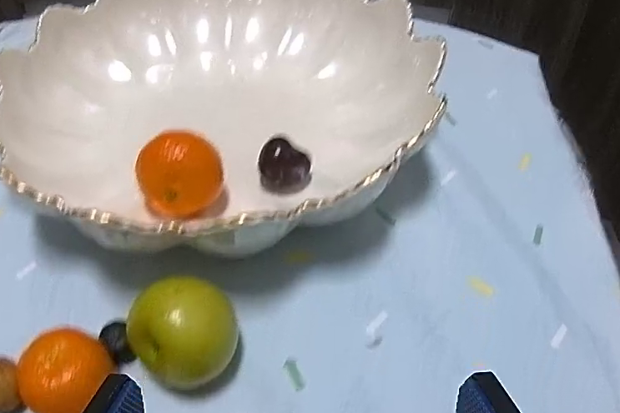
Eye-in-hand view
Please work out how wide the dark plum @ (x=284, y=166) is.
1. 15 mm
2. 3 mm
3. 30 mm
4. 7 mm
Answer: 3.
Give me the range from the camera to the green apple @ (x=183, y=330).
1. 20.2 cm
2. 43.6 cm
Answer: 1.
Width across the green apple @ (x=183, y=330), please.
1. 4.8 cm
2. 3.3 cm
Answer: 1.
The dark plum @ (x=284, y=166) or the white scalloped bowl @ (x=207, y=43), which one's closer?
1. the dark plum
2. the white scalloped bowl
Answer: 1.
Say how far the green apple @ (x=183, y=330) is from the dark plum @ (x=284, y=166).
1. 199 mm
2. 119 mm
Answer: 2.
